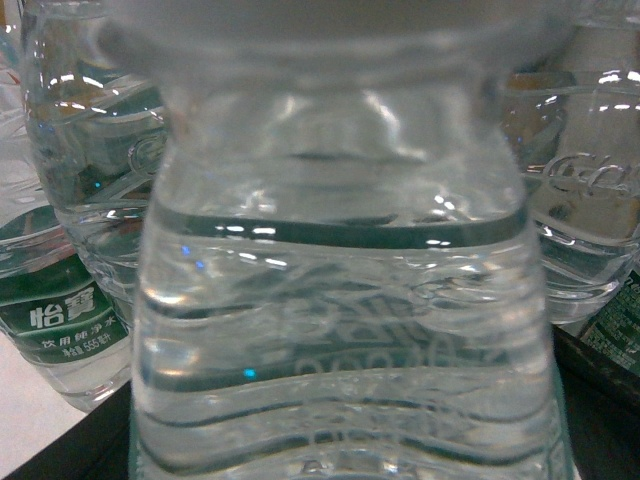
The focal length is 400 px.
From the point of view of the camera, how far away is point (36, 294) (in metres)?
0.145

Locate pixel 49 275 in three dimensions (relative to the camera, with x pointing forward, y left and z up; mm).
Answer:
(143, 100, -9)

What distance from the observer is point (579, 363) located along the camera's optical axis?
78 millimetres

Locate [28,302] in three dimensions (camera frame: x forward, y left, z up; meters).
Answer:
(0.146, 0.110, -0.019)

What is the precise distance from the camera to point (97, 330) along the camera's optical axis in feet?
0.548

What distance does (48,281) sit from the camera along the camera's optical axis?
14.4 centimetres

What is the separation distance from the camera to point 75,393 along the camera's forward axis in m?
0.195

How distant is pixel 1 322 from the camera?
0.153 metres

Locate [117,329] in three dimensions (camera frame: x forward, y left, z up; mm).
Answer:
(174, 92, -35)

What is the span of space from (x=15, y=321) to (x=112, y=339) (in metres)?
0.036

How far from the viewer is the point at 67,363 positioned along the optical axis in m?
0.171

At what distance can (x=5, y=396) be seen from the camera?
0.767 feet

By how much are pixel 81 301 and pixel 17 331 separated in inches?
1.10

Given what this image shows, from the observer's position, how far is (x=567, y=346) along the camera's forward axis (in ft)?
0.269
